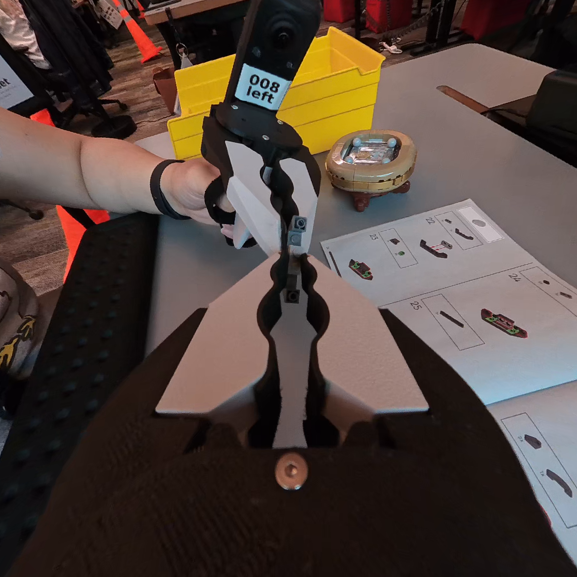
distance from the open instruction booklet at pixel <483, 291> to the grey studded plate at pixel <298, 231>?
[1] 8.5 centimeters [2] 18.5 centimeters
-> [2]
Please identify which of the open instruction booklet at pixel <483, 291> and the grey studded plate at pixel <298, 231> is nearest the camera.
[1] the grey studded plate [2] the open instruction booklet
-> [1]
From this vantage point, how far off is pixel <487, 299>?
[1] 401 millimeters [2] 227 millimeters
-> [2]
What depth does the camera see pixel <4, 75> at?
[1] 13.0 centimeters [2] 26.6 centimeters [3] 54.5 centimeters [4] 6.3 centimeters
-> [3]
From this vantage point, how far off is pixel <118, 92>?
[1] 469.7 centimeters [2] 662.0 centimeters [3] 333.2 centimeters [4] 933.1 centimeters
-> [3]
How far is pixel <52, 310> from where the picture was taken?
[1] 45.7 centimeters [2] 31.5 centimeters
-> [2]
